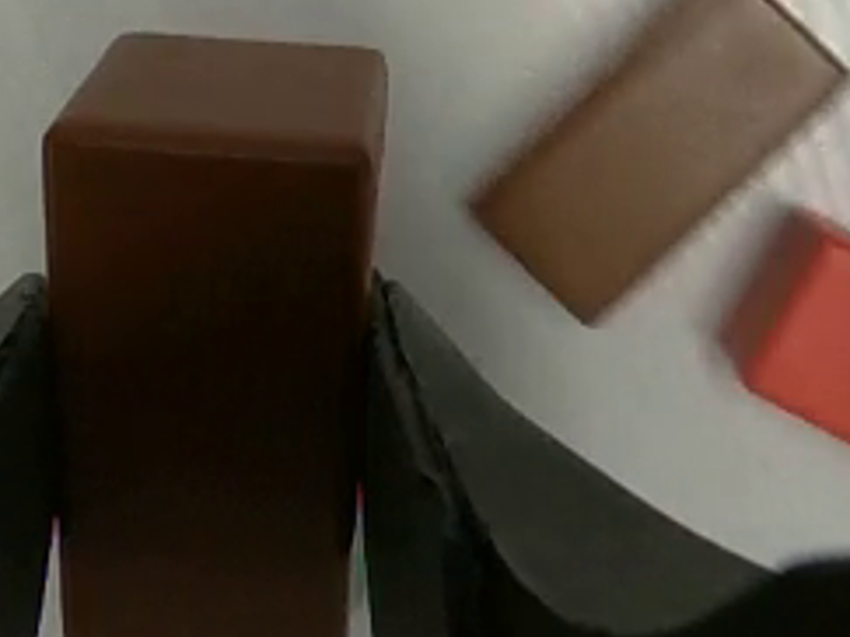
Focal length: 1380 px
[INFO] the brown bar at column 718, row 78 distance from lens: 22 centimetres
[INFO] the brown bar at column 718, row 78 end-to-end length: 6 centimetres
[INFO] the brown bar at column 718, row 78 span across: 3 centimetres
